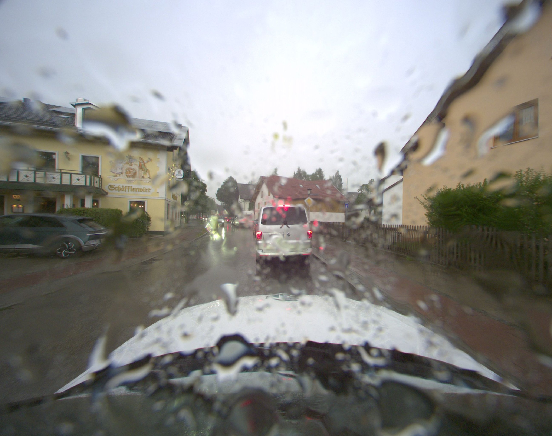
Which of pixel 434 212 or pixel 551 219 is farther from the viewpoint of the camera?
pixel 434 212

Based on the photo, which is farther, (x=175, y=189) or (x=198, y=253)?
(x=175, y=189)

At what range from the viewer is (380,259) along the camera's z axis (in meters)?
6.77

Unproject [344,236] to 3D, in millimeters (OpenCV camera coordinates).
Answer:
(3709, 1118, 11824)

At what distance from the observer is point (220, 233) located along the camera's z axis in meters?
37.1

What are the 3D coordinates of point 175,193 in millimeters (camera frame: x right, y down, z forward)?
(-10916, -2371, 21632)

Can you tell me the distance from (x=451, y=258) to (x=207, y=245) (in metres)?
10.6

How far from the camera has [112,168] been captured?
14.7 m

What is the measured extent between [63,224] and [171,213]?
38.7 feet

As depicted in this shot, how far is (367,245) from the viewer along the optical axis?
926 cm

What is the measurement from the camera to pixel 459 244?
510 cm

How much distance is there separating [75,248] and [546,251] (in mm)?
12988

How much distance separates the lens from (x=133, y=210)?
13342 millimetres

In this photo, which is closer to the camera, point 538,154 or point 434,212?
point 434,212

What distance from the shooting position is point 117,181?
14727 mm

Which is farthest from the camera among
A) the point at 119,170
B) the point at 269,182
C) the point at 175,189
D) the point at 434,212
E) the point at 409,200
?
the point at 269,182

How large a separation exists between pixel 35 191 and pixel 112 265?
12.1 meters

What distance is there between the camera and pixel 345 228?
11.6m

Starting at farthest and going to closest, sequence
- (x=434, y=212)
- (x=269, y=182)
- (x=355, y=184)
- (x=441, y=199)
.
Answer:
(x=269, y=182) → (x=355, y=184) → (x=434, y=212) → (x=441, y=199)

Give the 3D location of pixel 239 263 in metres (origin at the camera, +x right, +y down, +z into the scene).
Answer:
(-1.24, 1.42, 6.39)

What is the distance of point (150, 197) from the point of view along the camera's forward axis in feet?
50.5

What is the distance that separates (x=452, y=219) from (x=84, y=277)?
1009 cm

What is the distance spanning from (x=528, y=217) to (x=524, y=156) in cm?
486
